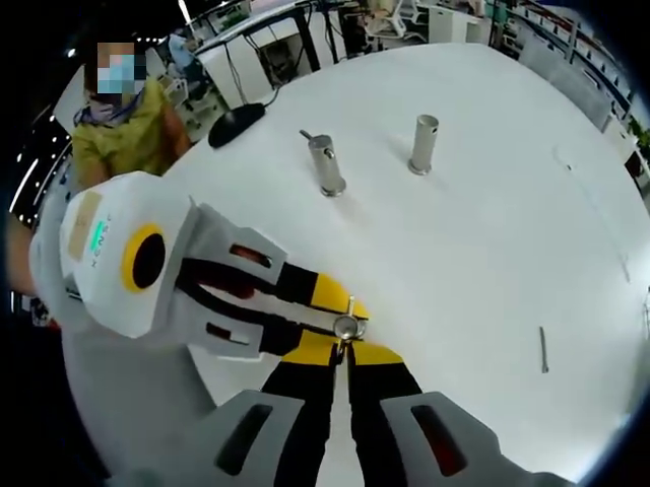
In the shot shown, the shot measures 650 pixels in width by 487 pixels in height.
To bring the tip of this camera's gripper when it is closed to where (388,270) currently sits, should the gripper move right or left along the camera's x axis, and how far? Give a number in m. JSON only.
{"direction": "right", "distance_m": 0.040}

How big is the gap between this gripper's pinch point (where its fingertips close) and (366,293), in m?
0.056

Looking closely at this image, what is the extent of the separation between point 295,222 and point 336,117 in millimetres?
170

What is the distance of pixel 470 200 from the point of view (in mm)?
183

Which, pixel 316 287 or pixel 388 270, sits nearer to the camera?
pixel 316 287

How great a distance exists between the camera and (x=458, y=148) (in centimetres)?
20.9

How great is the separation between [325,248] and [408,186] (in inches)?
4.05

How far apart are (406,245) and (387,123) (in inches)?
6.66

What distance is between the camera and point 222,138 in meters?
0.277

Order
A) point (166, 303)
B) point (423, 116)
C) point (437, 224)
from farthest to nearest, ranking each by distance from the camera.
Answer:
point (437, 224) → point (423, 116) → point (166, 303)

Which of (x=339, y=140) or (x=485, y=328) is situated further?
(x=339, y=140)

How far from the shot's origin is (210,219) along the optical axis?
0.362 feet

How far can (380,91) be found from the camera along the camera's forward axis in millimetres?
272

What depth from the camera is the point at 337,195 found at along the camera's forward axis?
20.9cm

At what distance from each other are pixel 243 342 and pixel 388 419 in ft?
0.301

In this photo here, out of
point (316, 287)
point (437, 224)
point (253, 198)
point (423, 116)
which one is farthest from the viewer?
point (253, 198)

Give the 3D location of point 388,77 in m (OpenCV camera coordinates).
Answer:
(0.095, -0.308, 0.290)

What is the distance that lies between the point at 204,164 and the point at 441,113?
0.367 m

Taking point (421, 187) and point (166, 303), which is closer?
point (166, 303)

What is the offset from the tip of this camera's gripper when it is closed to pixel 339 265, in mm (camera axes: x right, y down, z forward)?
(-1, -47, 58)

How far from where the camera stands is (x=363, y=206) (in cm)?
20.0

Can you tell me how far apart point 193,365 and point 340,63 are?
58.9 centimetres

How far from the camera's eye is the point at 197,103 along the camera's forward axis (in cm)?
183.4

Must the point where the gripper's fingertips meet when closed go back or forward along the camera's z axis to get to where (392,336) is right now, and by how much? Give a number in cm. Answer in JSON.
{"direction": "forward", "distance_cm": 3.0}

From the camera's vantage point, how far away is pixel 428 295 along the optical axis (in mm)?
161

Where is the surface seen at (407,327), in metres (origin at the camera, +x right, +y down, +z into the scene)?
(0.057, 0.063, 0.155)

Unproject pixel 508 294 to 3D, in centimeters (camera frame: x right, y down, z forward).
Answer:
(15.6, 4.3, 14.5)
